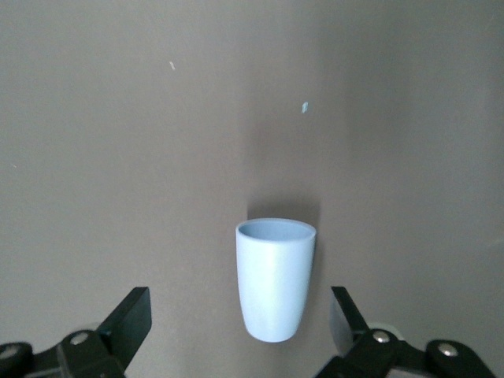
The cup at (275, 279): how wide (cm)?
A gripper closing on the cup at (275, 279) needs an opening of about 6.5 centimetres.
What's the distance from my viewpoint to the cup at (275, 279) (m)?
The camera sees the cup at (275, 279) at a depth of 0.258 metres.
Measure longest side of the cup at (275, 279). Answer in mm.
The longest visible dimension of the cup at (275, 279) is 115 millimetres.
